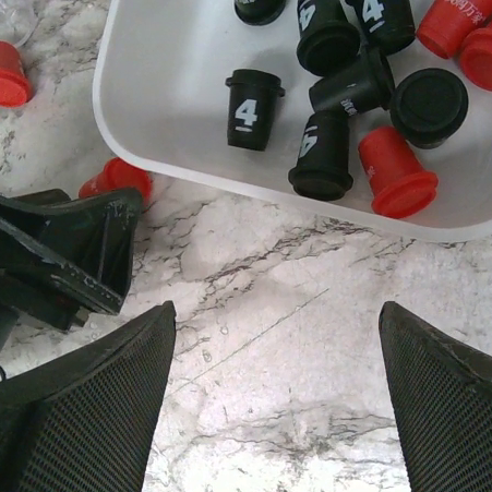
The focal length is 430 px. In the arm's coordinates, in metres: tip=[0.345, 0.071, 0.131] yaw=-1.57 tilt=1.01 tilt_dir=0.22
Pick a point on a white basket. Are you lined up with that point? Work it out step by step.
White basket: pixel (170, 54)
Spot straight below the gripper: (338, 311)
Gap right in the image ≈ -0.105 m
Gap up in the image ≈ 0.170 m
Image right, in the arm's axes = (cos(yaw), sin(yaw)) = (cos(-1.57), sin(-1.57)) = (0.001, -1.000)
Image up, in the arm's axes = (-sin(yaw), cos(yaw)) = (1.000, 0.001)
Move = gap right × image right + gap up × image up = -0.105 × (0.001, -1.000) + 0.170 × (1.000, 0.001) = (0.170, 0.105) m
Target = tip + move = (0.345, 0.071) + (0.170, 0.105) = (0.515, 0.176) m
Length of the move = √(0.170² + 0.105²) = 0.200 m
Lined up (within 0.02 m)? 0.200 ≥ 0.02, so no
